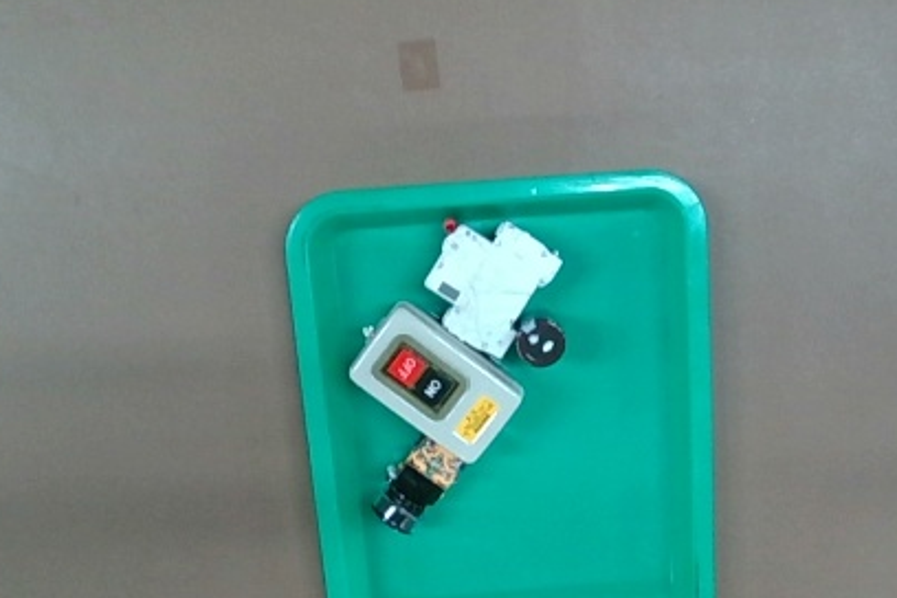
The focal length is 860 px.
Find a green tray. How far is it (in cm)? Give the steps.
Position in the image: (566, 552)
Edge pixels: (308, 439), (712, 411)
Span in the image = √((712 - 308)² + (439 - 411)²) = 405 px
Physical span ≈ 26.2 cm
Depth = focal length × physical span / span in the image = 860 × 26.2 / 405 = 55.6 cm
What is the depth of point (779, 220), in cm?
56.1
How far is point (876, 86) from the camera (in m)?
0.55
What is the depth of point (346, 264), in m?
0.55
